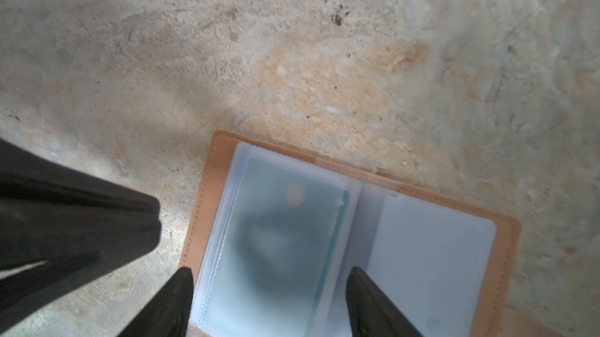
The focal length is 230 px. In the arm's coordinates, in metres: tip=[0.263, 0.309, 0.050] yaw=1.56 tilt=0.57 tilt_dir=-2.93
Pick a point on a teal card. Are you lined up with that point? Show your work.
Teal card: at (290, 233)
Spot straight below the gripper: (270, 256)
Gap right in the image: about 0.011 m
Gap up in the image: about 0.011 m
Image right, in the arm's axes = (cos(yaw), sin(yaw)) = (cos(1.56), sin(1.56)) = (0.011, 1.000)
Image up, in the arm's axes = (-sin(yaw), cos(yaw)) = (-1.000, 0.011)
Move = gap right * image right + gap up * image up = 0.011 * (0.011, 1.000) + 0.011 * (-1.000, 0.011) = (-0.011, 0.011) m
Goal = tip + move = (0.263, 0.309) + (-0.011, 0.011) = (0.252, 0.320) m
Length of the move = sqrt((-0.011)^2 + 0.011^2) = 0.016 m
Lined up (within 0.02 m)? 0.016 < 0.02, so yes
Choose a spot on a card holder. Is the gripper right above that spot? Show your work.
Card holder: at (212, 175)
Spot straight below the gripper: (270, 256)
Gap right in the image: about -0.032 m
Gap up in the image: about 0.039 m
Image right, in the arm's axes = (cos(yaw), sin(yaw)) = (cos(1.56), sin(1.56)) = (0.011, 1.000)
Image up, in the arm's axes = (-sin(yaw), cos(yaw)) = (-1.000, 0.011)
Move = gap right * image right + gap up * image up = -0.032 * (0.011, 1.000) + 0.039 * (-1.000, 0.011) = (-0.039, -0.032) m
Goal = tip + move = (0.263, 0.309) + (-0.039, -0.032) = (0.224, 0.277) m
Length of the move = sqrt((-0.039)^2 + (-0.032)^2) = 0.050 m
Lined up (within 0.02 m)? 0.050 >= 0.02, so no
